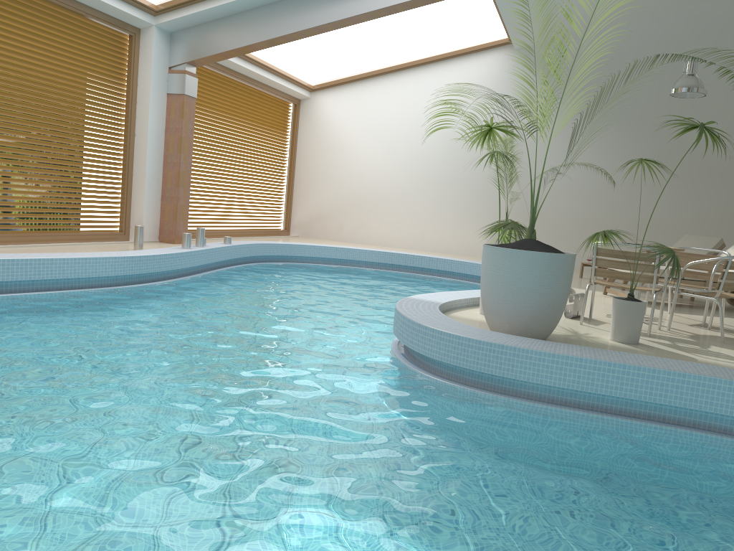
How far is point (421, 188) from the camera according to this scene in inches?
523

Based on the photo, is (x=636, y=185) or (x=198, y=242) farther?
(x=636, y=185)

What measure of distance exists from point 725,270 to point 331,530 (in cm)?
505

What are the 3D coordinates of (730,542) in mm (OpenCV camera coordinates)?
(1343, 985, 2351)

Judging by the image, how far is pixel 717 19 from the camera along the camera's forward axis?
37.1 ft

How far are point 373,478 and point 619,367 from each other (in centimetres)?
184

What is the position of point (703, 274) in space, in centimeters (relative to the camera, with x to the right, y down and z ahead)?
(341, -1, 644)

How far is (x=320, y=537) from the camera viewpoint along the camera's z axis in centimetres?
211

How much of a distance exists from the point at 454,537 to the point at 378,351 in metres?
2.73

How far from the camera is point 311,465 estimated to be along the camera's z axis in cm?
268

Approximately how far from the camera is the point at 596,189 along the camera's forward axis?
40.0 ft

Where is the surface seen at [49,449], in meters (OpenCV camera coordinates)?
(-1.29, 0.71, 2.59)

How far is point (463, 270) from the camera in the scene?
1058 cm

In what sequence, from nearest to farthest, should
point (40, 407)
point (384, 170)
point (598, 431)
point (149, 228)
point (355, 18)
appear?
point (40, 407), point (598, 431), point (355, 18), point (149, 228), point (384, 170)

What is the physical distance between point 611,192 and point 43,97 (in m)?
9.65

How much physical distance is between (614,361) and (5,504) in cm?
311

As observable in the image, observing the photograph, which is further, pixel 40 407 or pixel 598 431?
pixel 598 431

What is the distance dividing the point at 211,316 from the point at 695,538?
166 inches

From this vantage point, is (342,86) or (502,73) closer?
(502,73)

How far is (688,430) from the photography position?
11.9ft

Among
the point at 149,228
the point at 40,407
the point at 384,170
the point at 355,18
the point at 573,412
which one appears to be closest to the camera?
the point at 40,407

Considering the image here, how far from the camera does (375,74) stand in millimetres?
13330

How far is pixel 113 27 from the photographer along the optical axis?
8.51 metres
